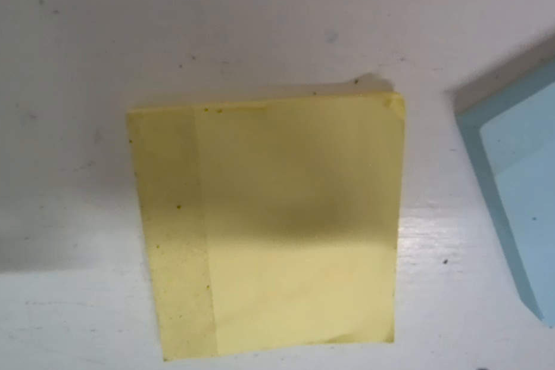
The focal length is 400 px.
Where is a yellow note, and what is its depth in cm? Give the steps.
Location: (270, 223)
Endpoints: (144, 240), (399, 207)
Size in pixels = √((399 - 144)² + (240 - 207)²) = 257 px
True size ≈ 7.7 cm
Depth = focal length · true size / size in pixels = 400 · 7.7 / 257 = 12.0 cm
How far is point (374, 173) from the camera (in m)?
0.120
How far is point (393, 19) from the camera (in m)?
0.110
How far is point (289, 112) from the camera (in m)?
0.113
